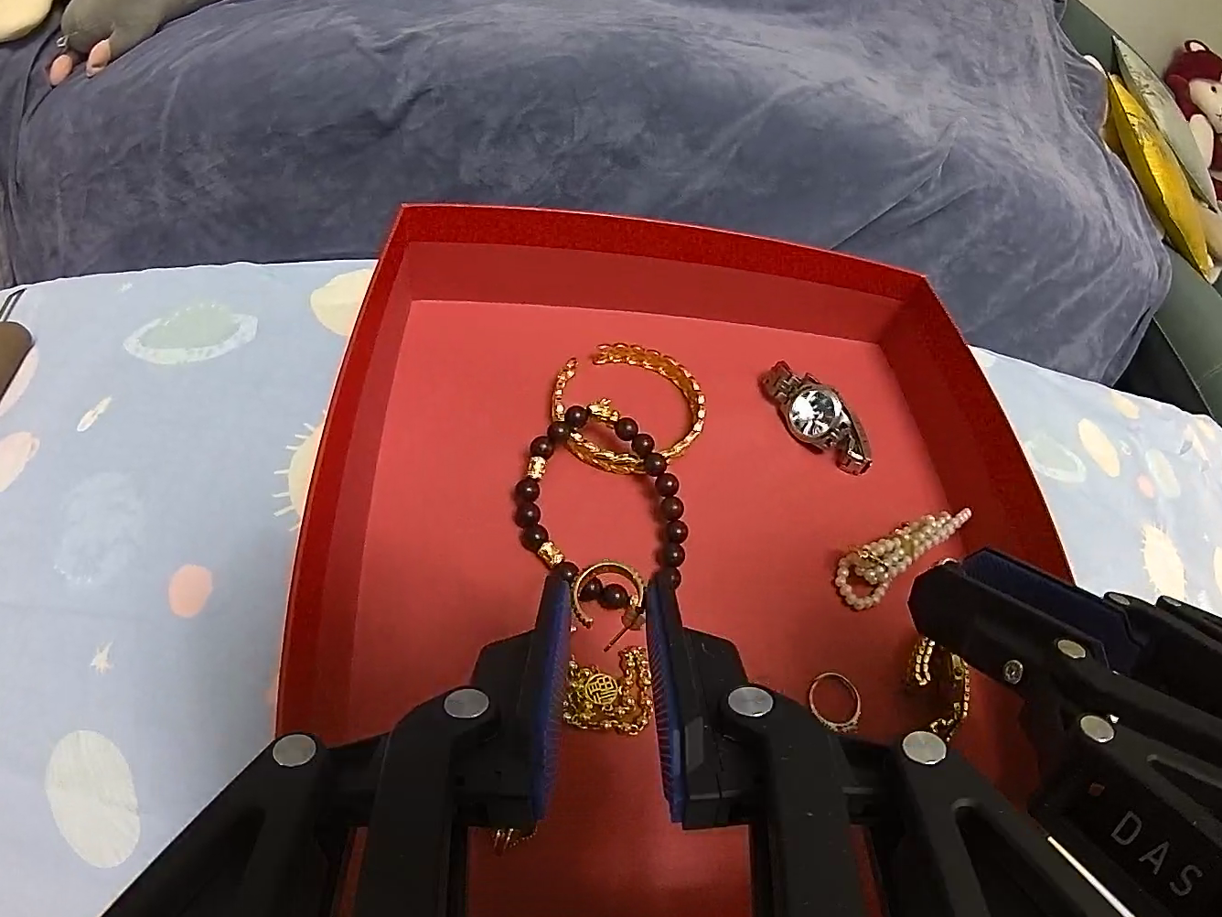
> From the camera's own point of view, is the watch toward its right or left?
Right
> From the viewpoint of someone looking back toward the camera, is the watch on their left or right?
Left
